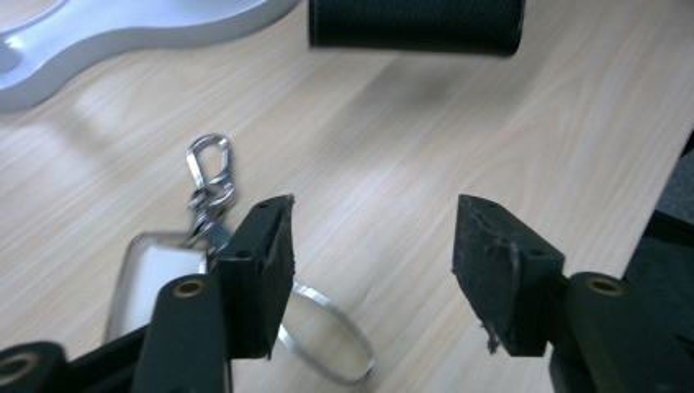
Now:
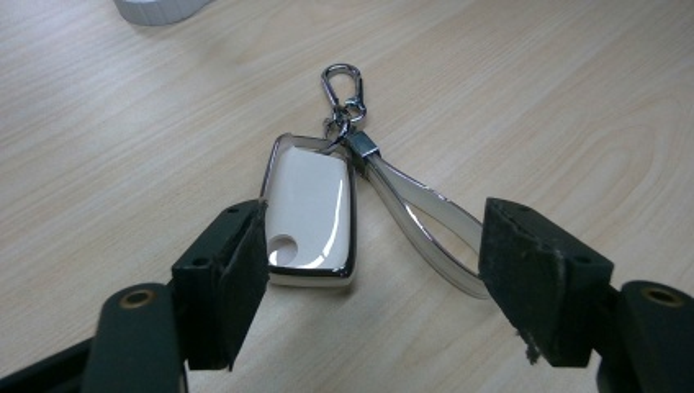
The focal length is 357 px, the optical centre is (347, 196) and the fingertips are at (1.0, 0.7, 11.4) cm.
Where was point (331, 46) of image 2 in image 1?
[203, 113]
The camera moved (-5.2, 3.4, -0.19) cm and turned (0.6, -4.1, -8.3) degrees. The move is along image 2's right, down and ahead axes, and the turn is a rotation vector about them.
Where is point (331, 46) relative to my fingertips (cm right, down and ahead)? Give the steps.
Match in image 1: (203, 113)
Lens distortion: small
With the camera's turn undone = (203, 113) rotated by (-0.6, 4.1, 8.3) degrees = (245, 101)
Parallax in x = 245 - 331 = -86 px
Pixels from centre = 245 - 347 = -102 px
Depth = (focal length * move right - pixels from centre * move ahead) / parallax = (357 * (-5.2) - (-102) * (-0.19)) / (-86) = (-1856.4 - 19.38) / (-86) = -1875.78 / (-86) = 21.8 cm
Right of the camera = (x - centre x) * depth / focal length = (331 - 347) * 21.8 / 357 = -1.0 cm
Down from the camera = (y - centre y) * depth / focal length = (46 - 196) * 21.8 / 357 = -9.2 cm
Offset = (right, down, depth) - fingertips = (-1.0, -9.2, 21.8) - (1.0, 0.7, 11.4) = (-2.0, -9.9, 10.4) cm
If I closed now, would that point be between the fingertips? no
